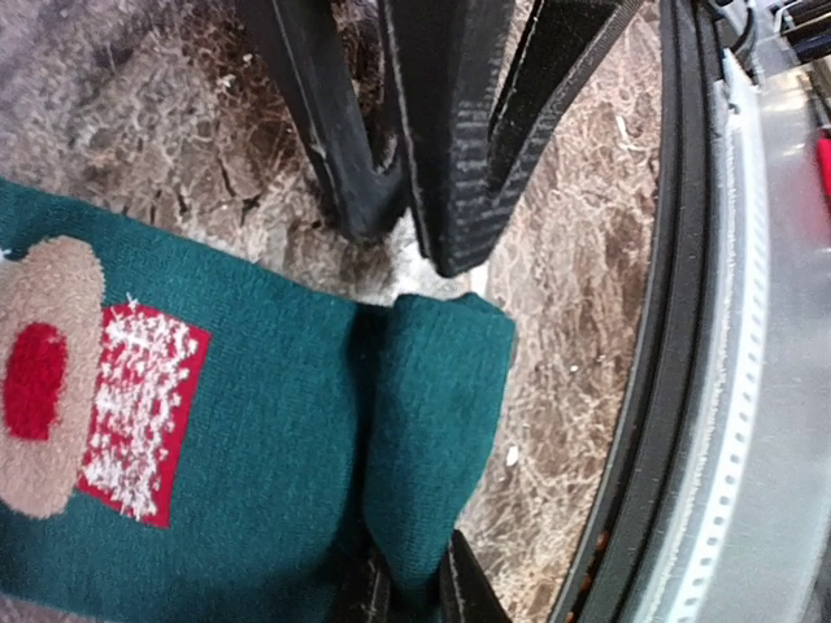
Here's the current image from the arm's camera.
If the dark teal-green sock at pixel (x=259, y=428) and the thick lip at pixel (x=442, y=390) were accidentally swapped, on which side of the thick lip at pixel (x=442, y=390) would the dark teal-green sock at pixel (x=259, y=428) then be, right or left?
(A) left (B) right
(B) right
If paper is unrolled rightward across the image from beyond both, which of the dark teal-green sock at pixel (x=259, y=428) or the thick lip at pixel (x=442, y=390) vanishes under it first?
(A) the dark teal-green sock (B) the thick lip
(A) the dark teal-green sock
